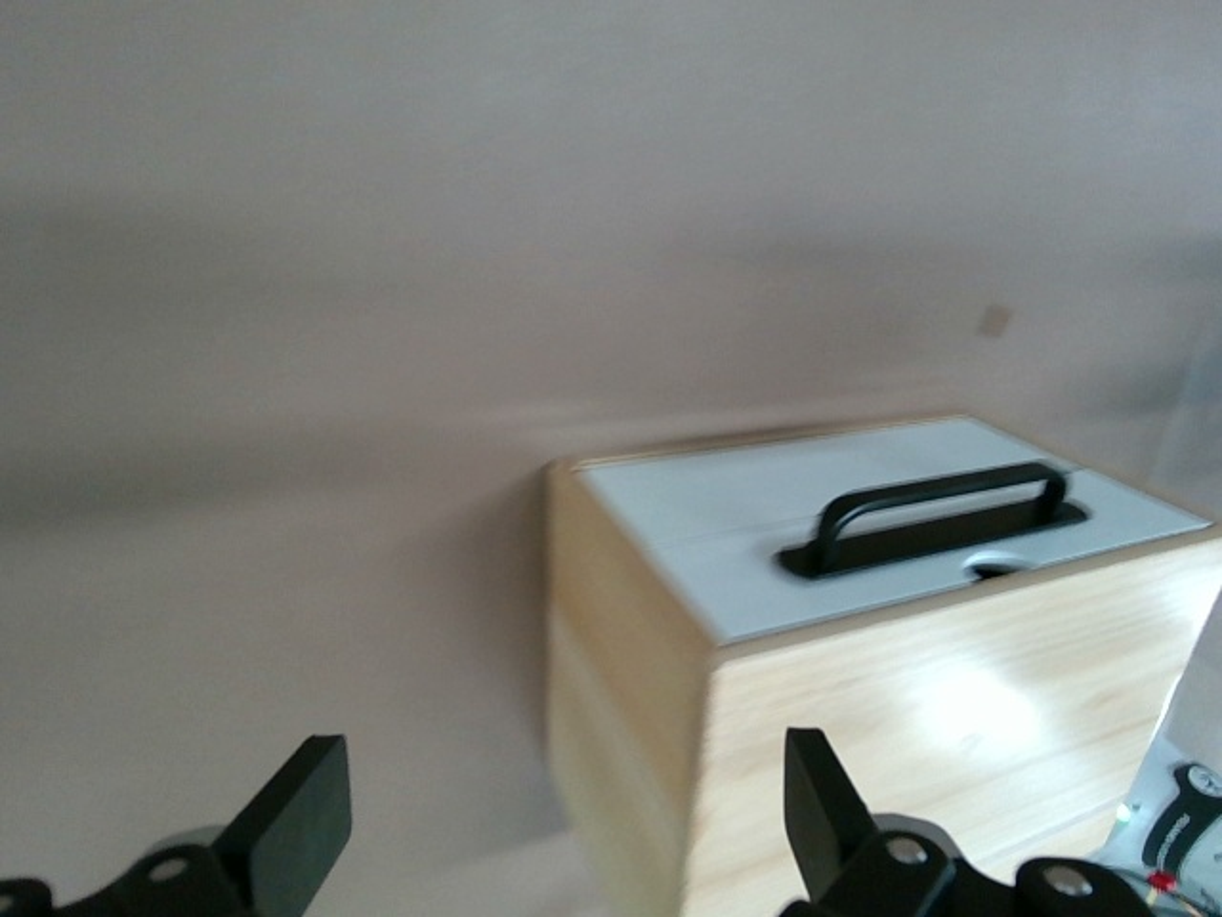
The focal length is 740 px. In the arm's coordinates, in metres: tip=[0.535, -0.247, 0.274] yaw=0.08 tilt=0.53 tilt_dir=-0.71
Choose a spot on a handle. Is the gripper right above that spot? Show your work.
Handle: pixel (938, 522)
Where the gripper would land: (395, 374)
Error right in the picture ≈ 0.246 m
Error up in the picture ≈ -0.070 m
Picture right, in the arm's axes = (cos(yaw), sin(yaw)) = (cos(0.08), sin(0.08)) = (0.997, 0.080)
Picture up, in the arm's axes = (-sin(yaw), cos(yaw)) = (-0.080, 0.997)
Move = error right × picture right + error up × picture up = 0.246 × (0.997, 0.080) + (-0.070) × (-0.080, 0.997) = (0.251, -0.050) m
New position = tip + move = (0.535, -0.247) + (0.251, -0.050) = (0.786, -0.297) m
Distance to move = √(0.251² + (-0.050)²) = 0.256 m
Lined up (within 0.02 m)? 0.256 ≥ 0.02, so no
